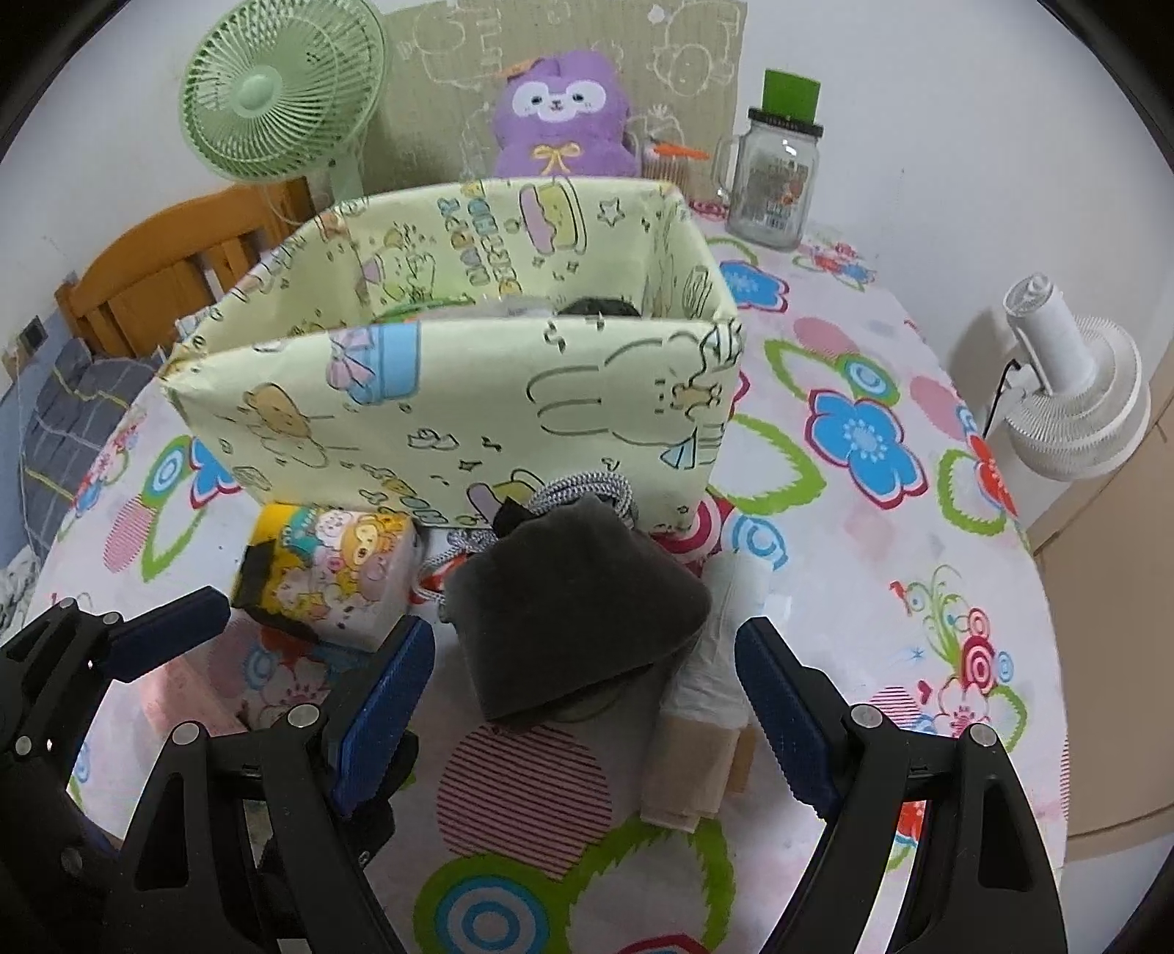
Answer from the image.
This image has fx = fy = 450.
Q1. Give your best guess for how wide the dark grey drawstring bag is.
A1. 2.6 in.

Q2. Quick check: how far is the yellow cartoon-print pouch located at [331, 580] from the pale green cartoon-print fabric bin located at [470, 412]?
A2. 3.3 in.

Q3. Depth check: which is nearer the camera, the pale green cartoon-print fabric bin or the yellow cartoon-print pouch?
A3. The pale green cartoon-print fabric bin.

